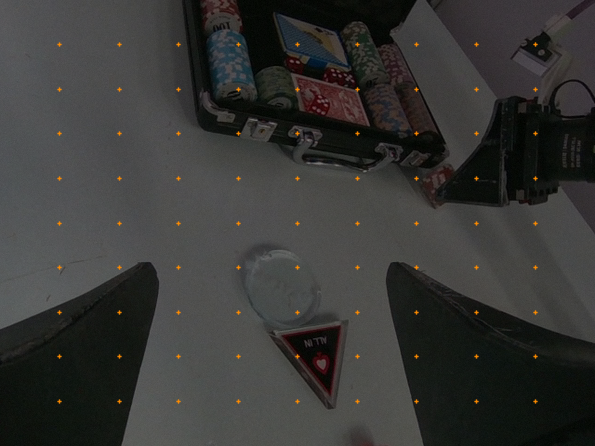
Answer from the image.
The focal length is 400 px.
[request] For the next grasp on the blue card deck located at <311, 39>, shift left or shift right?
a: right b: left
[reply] a: right
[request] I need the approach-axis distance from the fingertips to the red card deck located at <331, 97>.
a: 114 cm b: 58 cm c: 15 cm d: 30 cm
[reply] d: 30 cm
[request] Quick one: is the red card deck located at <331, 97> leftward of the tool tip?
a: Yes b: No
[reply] b: No
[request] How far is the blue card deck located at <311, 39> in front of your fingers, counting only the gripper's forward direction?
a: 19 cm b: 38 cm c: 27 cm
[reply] b: 38 cm
